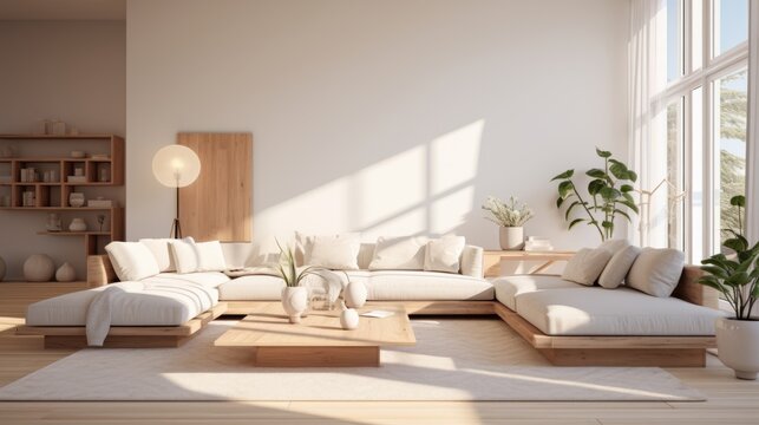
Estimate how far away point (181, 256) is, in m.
6.316
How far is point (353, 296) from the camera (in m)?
4.816
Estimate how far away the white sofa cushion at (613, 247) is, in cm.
535.9
